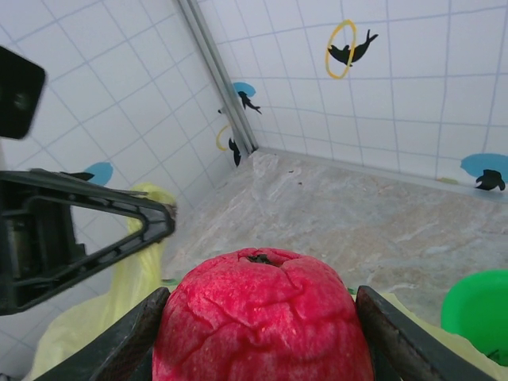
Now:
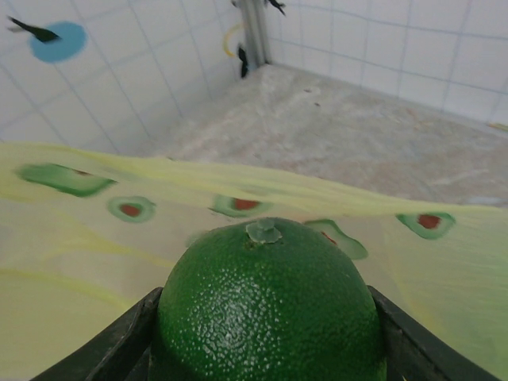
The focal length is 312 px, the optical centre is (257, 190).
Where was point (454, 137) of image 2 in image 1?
[410, 197]
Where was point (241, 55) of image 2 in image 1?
[232, 146]
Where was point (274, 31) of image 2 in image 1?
[255, 125]
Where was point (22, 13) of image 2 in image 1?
[68, 167]
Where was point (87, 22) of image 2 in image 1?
[112, 159]
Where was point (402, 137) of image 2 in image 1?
[370, 203]
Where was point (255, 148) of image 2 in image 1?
[257, 230]
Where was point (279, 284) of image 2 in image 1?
moved
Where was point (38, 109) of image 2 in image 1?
[82, 231]
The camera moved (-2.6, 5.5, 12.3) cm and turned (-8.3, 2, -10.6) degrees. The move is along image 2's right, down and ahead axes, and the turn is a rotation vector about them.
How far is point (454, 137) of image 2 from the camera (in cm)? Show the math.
Same point in image 1: (410, 197)
Lens distortion: small
Without the rotation = (410, 197) rotated by (8.3, -2, 10.6) degrees = (397, 179)
Shift in x = 397 - 454 = -57 px
Pixels from centre = 397 - 257 = 140 px
Depth = (focal length * move right - pixels from centre * move ahead) / shift = (312 * (-2.6) - 140 * 12.3) / (-57) = (-811.2 - 1722) / (-57) = -2533.2 / (-57) = 44.4 cm
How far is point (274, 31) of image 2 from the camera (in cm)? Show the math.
Same point in image 1: (255, 125)
Lens distortion: small
Without the rotation = (255, 125) rotated by (8.3, -2, 10.6) degrees = (261, 76)
Shift in y = 76 - 31 = 45 px
Pixels from centre = 76 - 190 = -114 px
Depth = (focal length * move down - pixels from centre * move ahead) / shift = (312 * 5.5 - (-114) * 12.3) / 45 = (1716 - (-1402.2)) / 45 = 3118.2 / 45 = 69.3 cm
